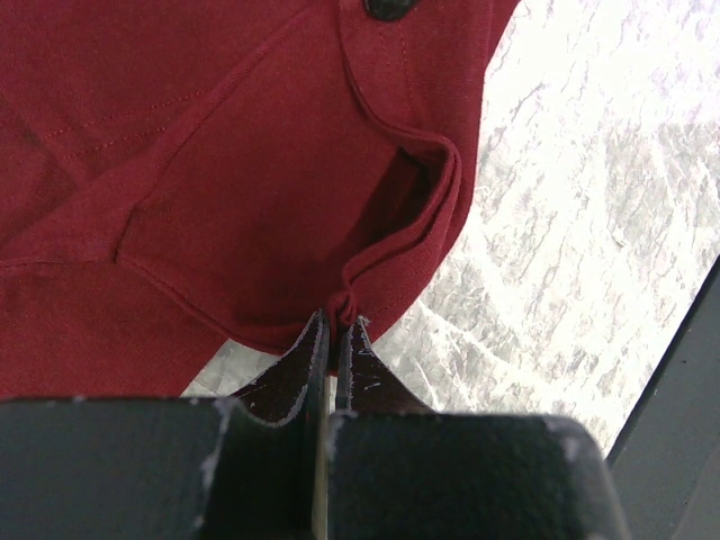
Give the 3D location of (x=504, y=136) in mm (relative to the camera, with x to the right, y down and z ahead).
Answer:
(66, -62, 199)

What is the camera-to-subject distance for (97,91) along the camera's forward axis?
0.13 m

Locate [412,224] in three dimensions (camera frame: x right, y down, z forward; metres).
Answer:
(0.017, -0.016, 0.143)

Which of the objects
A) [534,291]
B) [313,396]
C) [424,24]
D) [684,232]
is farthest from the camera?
[684,232]

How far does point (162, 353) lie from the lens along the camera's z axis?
14.5cm

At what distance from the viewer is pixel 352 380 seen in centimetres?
8.9

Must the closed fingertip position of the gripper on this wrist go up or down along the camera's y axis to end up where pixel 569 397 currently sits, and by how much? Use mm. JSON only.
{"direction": "down", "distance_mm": 46}

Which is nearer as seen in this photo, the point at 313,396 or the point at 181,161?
the point at 313,396

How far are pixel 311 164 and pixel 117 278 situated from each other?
7.3cm

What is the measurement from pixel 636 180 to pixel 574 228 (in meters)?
0.05

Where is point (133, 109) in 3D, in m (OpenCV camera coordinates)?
(-0.071, -0.051, 0.137)

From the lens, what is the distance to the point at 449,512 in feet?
0.09

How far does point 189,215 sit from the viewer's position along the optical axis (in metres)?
0.14

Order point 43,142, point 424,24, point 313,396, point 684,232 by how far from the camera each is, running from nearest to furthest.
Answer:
point 313,396
point 43,142
point 424,24
point 684,232

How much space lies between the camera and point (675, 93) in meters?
0.24

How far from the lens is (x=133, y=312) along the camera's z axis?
0.459 feet

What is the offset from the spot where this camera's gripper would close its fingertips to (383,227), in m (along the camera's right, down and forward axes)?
(0.015, -0.035, 0.016)

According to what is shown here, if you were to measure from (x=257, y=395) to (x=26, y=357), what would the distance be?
0.10 meters

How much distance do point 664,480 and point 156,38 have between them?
32.9 cm

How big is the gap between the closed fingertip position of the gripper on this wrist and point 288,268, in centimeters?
2.7

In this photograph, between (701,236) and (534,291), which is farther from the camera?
(701,236)

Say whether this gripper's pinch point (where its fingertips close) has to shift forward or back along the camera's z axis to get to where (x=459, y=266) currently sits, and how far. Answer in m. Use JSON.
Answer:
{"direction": "forward", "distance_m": 0.045}

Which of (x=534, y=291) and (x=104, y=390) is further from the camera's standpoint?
(x=534, y=291)

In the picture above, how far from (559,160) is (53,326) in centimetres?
21.8

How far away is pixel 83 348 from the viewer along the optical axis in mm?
137

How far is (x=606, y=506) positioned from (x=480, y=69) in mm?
157

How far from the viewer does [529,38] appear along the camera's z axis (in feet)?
0.66
